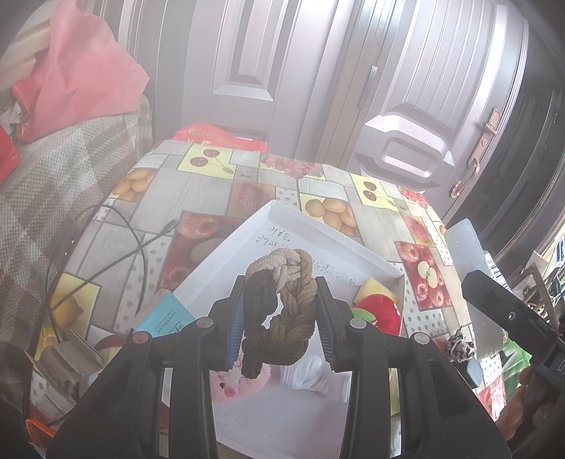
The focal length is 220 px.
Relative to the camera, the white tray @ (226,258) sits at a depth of 0.280 m.
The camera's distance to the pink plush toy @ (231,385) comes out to 0.153 m.
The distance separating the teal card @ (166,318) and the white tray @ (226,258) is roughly 0.130 m.
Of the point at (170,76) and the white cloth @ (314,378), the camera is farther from the point at (170,76).
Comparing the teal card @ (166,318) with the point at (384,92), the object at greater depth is the point at (384,92).
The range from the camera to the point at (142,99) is 0.379 m.
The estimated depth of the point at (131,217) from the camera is 0.290 m.
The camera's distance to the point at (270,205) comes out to 0.339 m.
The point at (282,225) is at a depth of 0.353 m.
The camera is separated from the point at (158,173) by 0.367 m.
